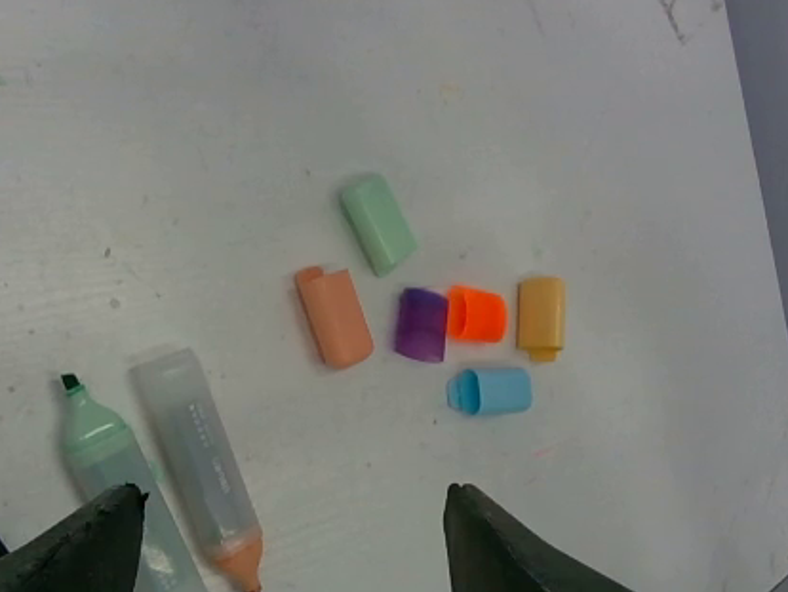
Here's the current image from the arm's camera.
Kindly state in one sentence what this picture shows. The picture shows several colourful marker caps and two translucent markers on a pale surface, viewed from above a dark two-fingered gripper.
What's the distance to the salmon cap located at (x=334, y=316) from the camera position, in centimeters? 31.2
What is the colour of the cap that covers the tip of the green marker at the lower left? No cap covers that marker, as its dark tip is exposed.
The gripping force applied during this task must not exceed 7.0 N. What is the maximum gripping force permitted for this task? The maximum permitted gripping force is 7.0 N.
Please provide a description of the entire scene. Six small plastic caps in pale green, salmon, purple, bright orange, yellow and light blue lie loosely grouped on a pale, slightly marked surface. Two translucent markers, one with green parts and one with an orange end, lie at the lower left. Two dark gripper fingers enter the view from the bottom edge.
